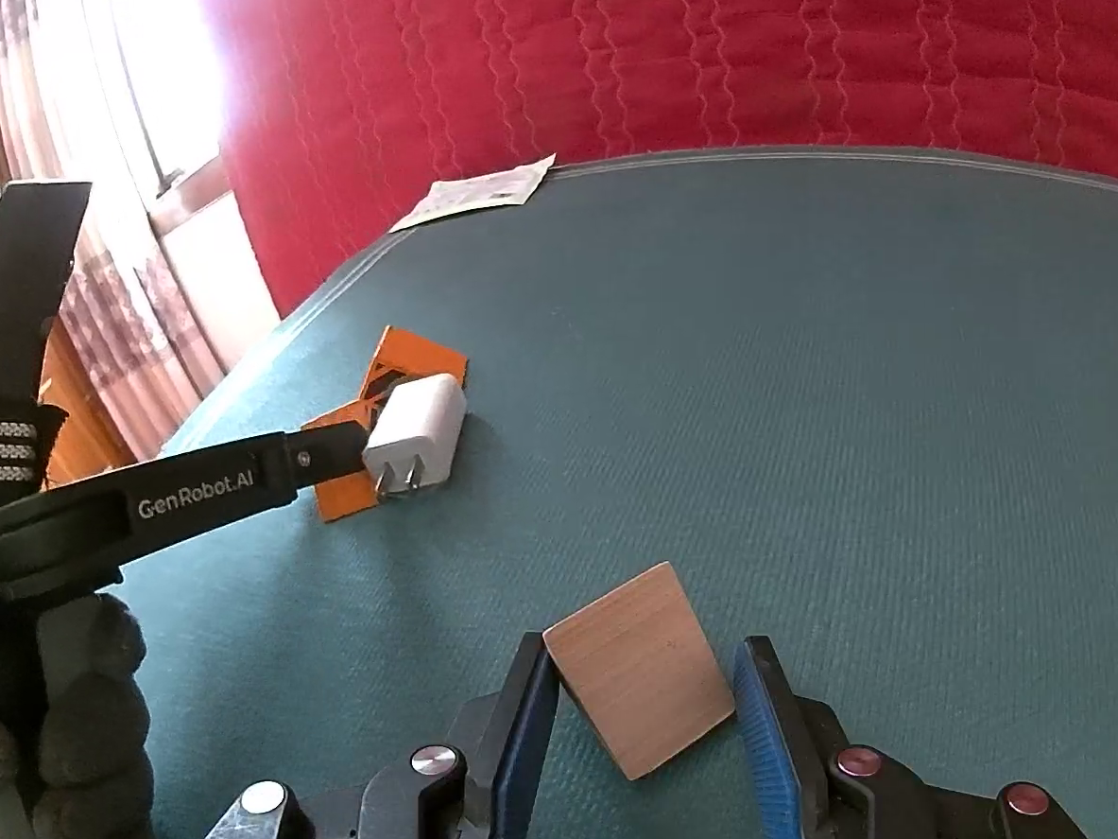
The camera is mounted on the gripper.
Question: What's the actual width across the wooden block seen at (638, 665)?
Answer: Roughly 2.9 cm

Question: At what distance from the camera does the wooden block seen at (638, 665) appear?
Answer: Roughly 11.6 cm

